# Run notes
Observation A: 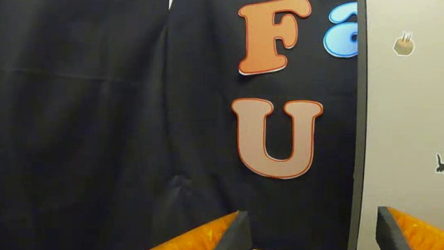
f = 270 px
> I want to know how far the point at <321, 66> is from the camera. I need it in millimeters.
~918 millimeters
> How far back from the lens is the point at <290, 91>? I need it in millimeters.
~988 millimeters
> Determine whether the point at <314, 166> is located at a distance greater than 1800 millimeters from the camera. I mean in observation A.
No
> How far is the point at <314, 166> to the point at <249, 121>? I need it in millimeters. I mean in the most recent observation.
~332 millimeters
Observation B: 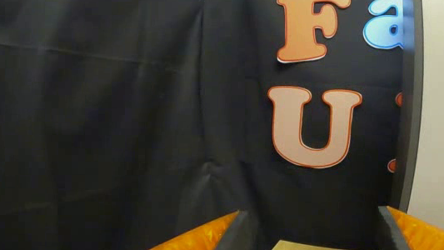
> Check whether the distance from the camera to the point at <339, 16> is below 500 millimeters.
No
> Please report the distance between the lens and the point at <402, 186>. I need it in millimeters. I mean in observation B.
~441 millimeters
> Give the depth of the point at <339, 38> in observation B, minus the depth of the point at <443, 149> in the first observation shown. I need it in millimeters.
533 millimeters
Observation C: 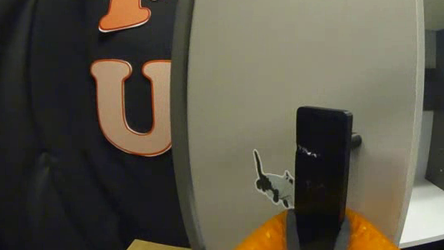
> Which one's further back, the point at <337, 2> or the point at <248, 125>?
The point at <248, 125>
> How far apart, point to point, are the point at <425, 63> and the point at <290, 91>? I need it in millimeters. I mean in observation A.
~633 millimeters
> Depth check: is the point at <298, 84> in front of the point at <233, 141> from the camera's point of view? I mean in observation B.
Yes
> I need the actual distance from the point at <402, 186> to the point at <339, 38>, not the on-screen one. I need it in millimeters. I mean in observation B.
~706 millimeters
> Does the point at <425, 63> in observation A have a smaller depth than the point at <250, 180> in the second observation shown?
Yes
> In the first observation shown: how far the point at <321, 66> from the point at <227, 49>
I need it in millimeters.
~421 millimeters
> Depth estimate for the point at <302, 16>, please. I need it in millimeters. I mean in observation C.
~109 millimeters
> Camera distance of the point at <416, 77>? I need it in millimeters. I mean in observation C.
~81 millimeters
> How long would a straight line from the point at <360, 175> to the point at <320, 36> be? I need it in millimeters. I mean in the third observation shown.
~74 millimeters
